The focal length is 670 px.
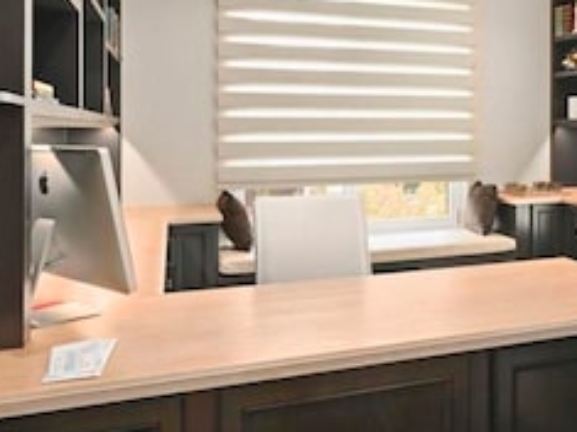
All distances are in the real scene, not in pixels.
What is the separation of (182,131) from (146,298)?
2.49 metres

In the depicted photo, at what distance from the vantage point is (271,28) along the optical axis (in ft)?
14.4

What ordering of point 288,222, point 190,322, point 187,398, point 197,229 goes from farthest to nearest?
1. point 197,229
2. point 288,222
3. point 190,322
4. point 187,398

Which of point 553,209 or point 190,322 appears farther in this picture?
point 553,209

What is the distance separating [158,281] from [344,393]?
120cm

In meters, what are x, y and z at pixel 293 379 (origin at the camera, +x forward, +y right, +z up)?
(1.48, 0.02, -0.34)

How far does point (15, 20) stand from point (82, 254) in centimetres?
63

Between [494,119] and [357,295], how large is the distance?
10.7 feet

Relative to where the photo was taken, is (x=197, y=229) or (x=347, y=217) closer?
(x=347, y=217)

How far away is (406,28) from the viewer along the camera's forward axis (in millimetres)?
4533

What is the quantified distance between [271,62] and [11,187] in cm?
303

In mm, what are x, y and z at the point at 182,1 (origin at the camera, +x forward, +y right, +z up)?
(4326, -638, 1380)

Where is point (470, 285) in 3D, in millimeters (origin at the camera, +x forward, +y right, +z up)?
(1994, 564, -212)

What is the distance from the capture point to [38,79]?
259 cm

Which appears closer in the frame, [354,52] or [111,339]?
[111,339]

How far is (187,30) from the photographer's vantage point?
435cm

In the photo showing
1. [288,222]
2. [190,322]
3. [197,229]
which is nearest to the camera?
[190,322]

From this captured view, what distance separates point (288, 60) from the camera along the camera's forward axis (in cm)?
444

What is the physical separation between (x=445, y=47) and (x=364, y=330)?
3465 mm

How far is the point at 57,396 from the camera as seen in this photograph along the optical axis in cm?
137

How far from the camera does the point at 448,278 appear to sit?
2.11 meters

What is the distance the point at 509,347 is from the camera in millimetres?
1569

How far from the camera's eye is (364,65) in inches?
178
